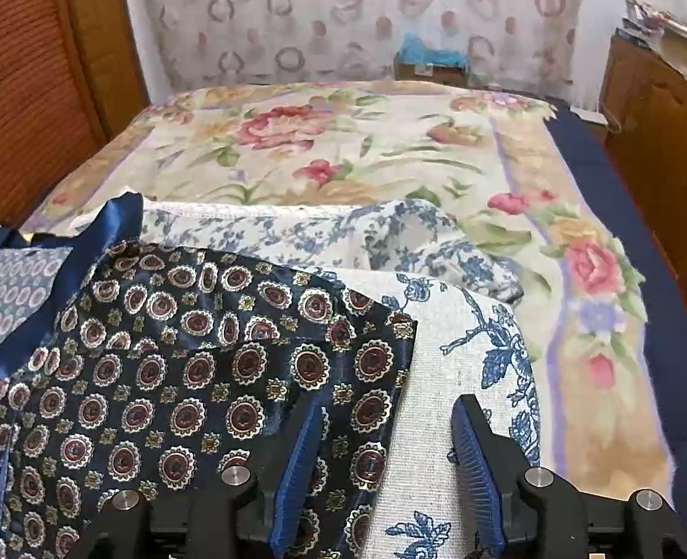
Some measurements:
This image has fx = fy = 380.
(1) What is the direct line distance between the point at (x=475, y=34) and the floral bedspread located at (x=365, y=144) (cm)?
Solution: 114.3 cm
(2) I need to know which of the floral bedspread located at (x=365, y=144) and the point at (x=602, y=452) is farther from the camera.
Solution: the floral bedspread located at (x=365, y=144)
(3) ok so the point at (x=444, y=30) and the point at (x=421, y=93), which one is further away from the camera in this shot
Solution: the point at (x=444, y=30)
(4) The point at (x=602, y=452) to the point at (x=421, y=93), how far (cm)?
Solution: 104.6 cm
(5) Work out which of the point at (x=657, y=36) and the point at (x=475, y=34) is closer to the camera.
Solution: the point at (x=657, y=36)
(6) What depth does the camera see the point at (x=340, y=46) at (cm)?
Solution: 159.3 cm
